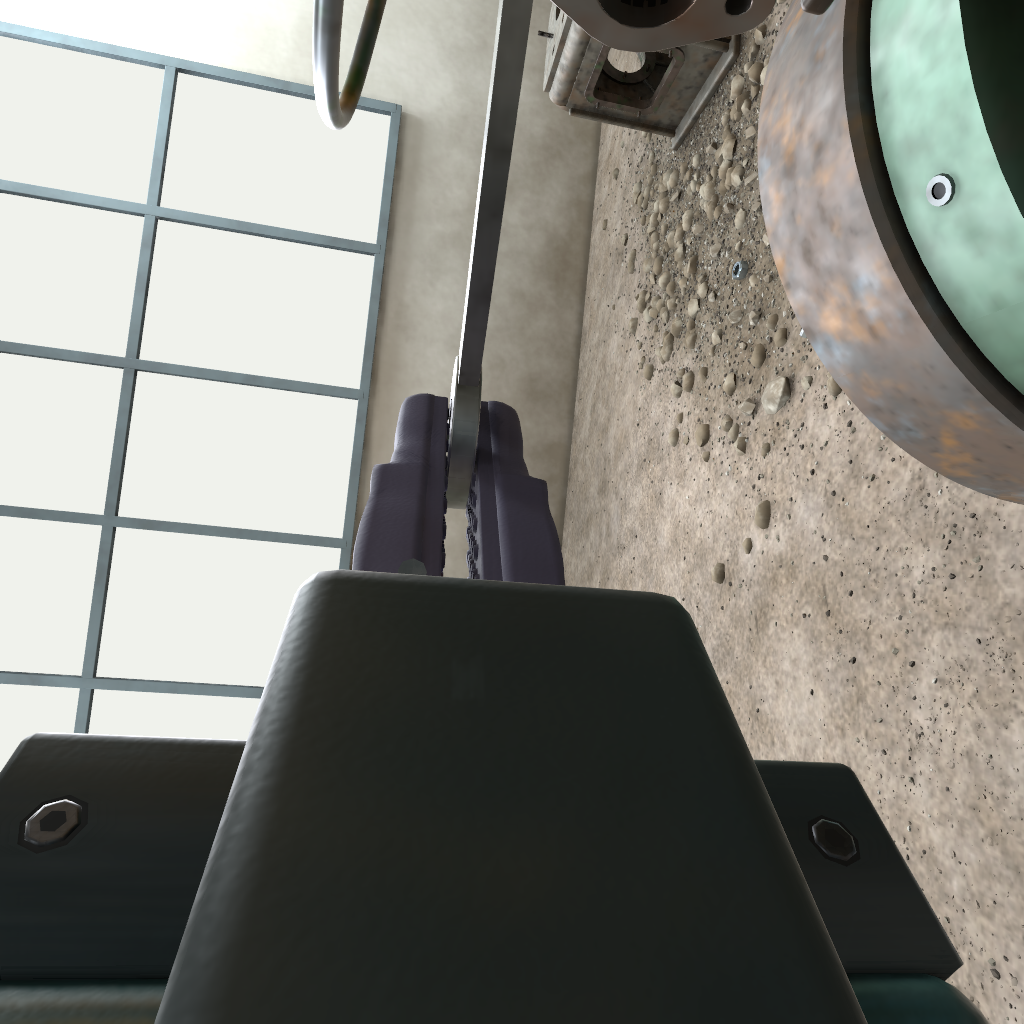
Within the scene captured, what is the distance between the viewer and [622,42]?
225mm

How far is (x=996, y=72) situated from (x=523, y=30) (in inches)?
12.15

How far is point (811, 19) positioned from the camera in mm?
386

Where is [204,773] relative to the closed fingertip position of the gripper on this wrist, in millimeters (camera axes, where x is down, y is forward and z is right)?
(44, -109, -13)

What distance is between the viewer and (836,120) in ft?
1.17

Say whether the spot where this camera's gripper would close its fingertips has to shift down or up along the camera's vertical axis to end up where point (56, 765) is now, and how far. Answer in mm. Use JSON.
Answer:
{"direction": "down", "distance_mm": 43}

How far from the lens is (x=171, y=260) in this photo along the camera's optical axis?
2.54 metres

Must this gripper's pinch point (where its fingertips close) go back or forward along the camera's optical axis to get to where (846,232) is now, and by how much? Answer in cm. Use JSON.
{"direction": "forward", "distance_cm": 20.0}

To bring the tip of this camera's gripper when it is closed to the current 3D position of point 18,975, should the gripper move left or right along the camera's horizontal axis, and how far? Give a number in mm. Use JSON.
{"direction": "left", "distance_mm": 19}

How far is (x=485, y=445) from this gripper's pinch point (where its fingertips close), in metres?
0.03

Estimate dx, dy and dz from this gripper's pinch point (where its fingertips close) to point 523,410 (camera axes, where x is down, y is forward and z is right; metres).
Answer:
(-0.408, 2.606, 0.062)

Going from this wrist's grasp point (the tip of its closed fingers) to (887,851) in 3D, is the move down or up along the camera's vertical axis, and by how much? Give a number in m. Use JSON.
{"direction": "down", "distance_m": 0.053}

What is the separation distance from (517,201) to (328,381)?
1.12 m

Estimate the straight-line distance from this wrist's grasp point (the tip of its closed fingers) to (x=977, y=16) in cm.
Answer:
31.6

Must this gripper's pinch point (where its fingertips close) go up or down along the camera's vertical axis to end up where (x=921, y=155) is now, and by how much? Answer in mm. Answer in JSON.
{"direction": "up", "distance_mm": 153}

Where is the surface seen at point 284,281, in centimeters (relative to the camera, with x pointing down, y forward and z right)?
(-92.0, 261.5, -90.8)

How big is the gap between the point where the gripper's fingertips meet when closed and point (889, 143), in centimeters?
31.6

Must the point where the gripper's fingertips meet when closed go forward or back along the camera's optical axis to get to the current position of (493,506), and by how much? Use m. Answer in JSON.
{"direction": "back", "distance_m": 0.045}

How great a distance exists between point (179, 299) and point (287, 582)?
1.18 meters

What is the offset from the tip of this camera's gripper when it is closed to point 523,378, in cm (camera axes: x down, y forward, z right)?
(-54.5, 261.2, 6.3)
